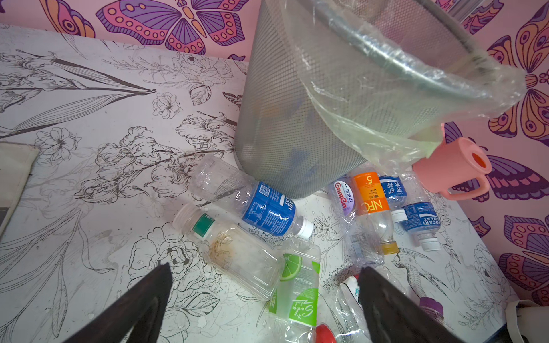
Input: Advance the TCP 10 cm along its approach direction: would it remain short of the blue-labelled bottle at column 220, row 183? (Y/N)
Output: Y.
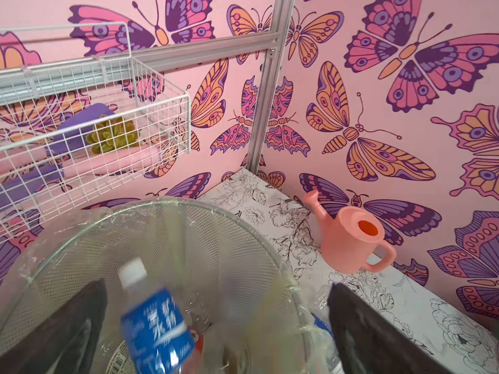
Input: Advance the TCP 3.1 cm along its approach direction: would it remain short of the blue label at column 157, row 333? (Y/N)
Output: Y.
